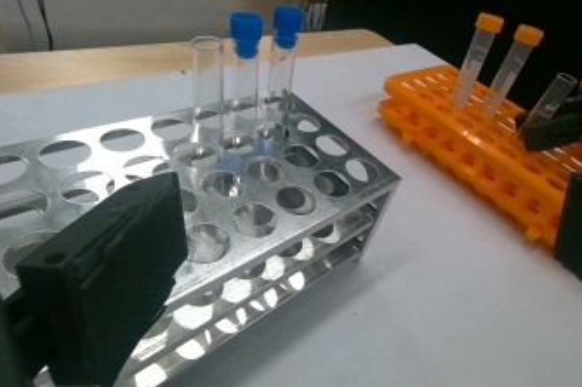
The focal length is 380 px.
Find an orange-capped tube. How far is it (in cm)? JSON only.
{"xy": [490, 23], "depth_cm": 31.4}
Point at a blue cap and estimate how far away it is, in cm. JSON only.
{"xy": [247, 21], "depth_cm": 18.3}
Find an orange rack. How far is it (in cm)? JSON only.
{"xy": [518, 177], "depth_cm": 30.0}
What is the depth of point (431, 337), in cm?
22.4
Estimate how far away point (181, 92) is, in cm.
34.3
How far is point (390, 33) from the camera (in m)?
1.43
